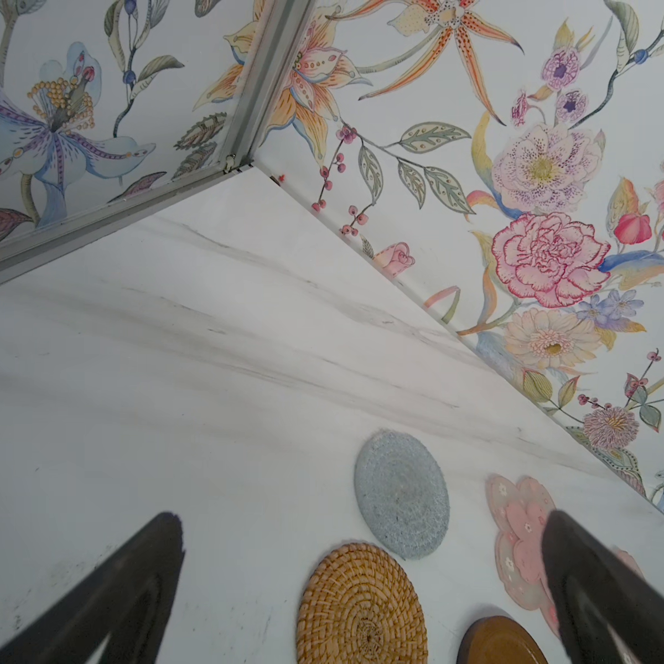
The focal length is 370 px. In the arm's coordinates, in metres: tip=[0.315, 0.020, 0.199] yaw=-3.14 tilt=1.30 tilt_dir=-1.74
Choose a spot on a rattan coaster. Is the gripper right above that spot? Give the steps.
Rattan coaster: at (360, 603)
Where the gripper would land: (174, 642)
Error right in the picture ≈ 0.120 m
Error up in the picture ≈ 0.026 m
Picture right, in the arm's axes = (cos(yaw), sin(yaw)) = (cos(-3.14), sin(-3.14)) = (-1.000, -0.002)
Picture up, in the arm's axes = (-sin(yaw), cos(yaw)) = (0.002, -1.000)
Move = error right × picture right + error up × picture up = 0.120 × (-1.000, -0.002) + 0.026 × (0.002, -1.000) = (-0.120, -0.026) m
Target = tip + move = (0.315, 0.020) + (-0.120, -0.026) = (0.195, -0.006) m
Distance to move = √((-0.120)² + (-0.026)²) = 0.123 m
Lined up (within 0.02 m)? 0.123 ≥ 0.02, so no
